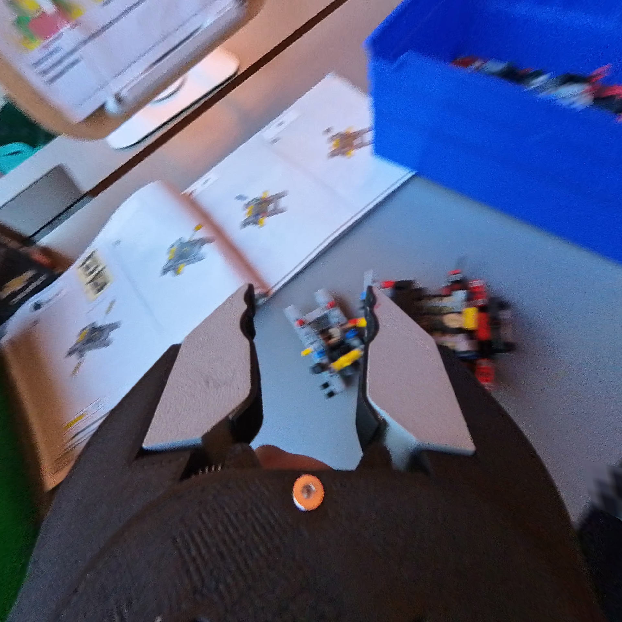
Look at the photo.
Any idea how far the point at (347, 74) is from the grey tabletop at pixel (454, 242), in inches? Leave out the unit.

11.5

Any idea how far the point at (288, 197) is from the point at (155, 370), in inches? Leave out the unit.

10.4

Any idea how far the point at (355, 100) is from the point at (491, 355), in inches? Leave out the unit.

13.3

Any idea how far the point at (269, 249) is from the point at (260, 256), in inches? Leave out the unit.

0.5

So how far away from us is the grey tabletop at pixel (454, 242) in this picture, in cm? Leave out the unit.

25.4

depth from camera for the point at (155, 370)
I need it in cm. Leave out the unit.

8.1

